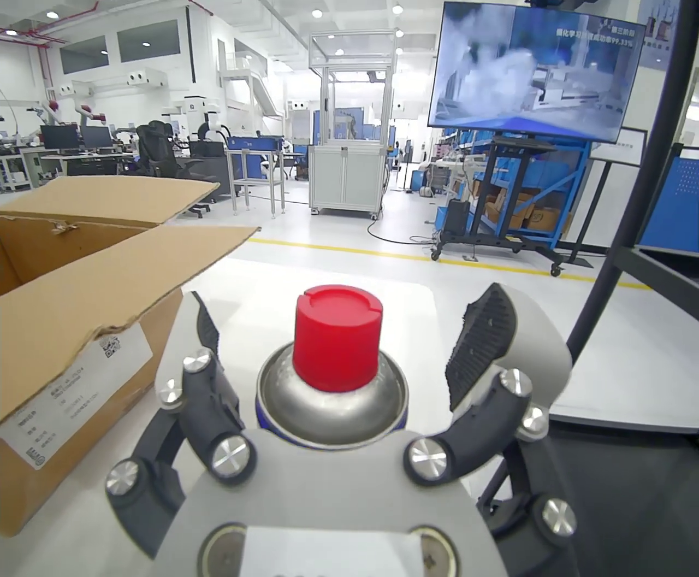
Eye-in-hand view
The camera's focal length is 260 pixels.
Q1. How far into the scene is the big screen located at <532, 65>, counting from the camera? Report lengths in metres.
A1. 1.703 m

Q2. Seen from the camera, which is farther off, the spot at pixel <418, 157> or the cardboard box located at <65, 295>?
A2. The spot at pixel <418, 157>

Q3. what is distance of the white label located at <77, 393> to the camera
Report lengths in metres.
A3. 0.209 m

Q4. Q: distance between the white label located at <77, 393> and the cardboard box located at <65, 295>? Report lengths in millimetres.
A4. 119 mm

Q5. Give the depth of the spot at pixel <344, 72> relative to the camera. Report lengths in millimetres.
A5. 3230 mm

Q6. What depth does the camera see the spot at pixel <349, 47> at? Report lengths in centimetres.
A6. 318.7 cm

